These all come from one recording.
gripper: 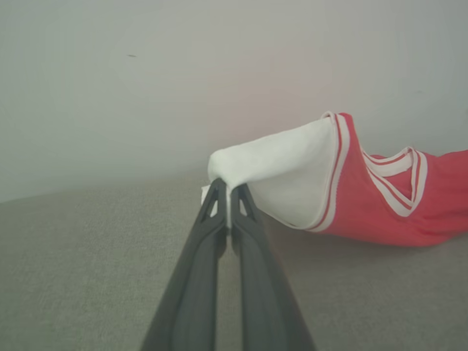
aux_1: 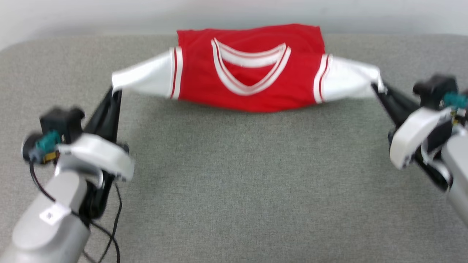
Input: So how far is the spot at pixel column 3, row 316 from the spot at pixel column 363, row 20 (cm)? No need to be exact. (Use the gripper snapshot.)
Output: 67 cm
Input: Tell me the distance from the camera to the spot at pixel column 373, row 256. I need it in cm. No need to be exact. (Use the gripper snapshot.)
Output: 26 cm
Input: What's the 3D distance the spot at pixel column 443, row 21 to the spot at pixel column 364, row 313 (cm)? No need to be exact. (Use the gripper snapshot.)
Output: 59 cm
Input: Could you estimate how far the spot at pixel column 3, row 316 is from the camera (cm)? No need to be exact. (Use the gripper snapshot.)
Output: 21 cm
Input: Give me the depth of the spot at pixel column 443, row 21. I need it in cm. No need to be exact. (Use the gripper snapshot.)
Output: 45 cm
